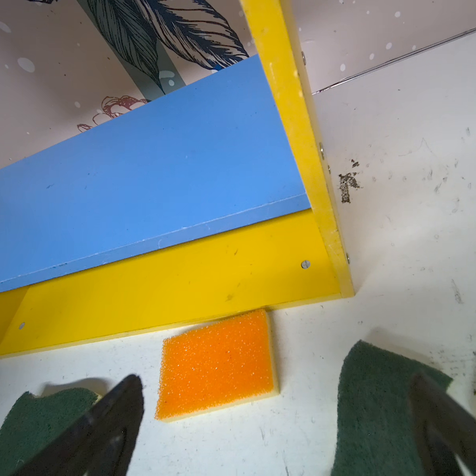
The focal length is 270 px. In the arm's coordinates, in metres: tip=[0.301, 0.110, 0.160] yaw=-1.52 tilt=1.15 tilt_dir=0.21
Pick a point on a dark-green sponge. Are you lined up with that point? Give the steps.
Dark-green sponge: at (371, 404)
Where the gripper would land if lowered vertically: (335, 424)
Gap right in the picture ≈ 0.027 m
Gap up in the picture ≈ 0.011 m
Picture right, in the arm's axes = (cos(yaw), sin(yaw)) = (cos(-1.52), sin(-1.52)) = (0.051, -0.999)
Picture up, in the arm's axes = (-sin(yaw), cos(yaw)) = (0.999, 0.051)
Move = gap right × picture right + gap up × picture up = 0.027 × (0.051, -0.999) + 0.011 × (0.999, 0.051) = (0.012, -0.026) m
New position = tip + move = (0.301, 0.110) + (0.012, -0.026) = (0.313, 0.084) m
Length of the move = √(0.012² + (-0.026)²) = 0.029 m
Lined up (within 0.02 m)? 0.029 ≥ 0.02, so no
